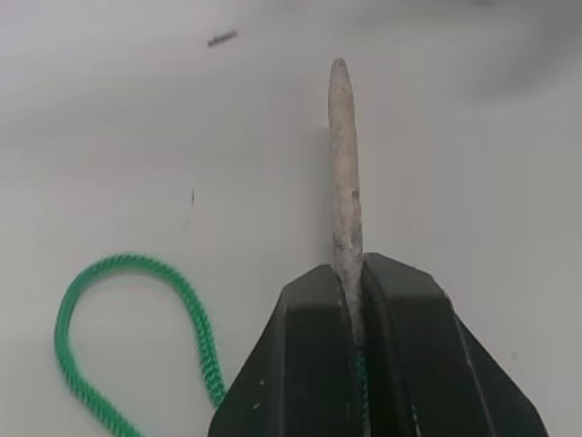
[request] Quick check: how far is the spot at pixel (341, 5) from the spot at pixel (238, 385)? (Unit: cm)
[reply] 10.7
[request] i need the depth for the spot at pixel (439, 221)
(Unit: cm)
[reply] 11.1
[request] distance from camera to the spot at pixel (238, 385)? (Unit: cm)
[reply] 7.0
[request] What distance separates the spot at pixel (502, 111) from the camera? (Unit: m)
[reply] 0.126
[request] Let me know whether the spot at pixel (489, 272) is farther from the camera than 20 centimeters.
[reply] No.
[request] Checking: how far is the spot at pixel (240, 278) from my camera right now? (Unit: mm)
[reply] 110
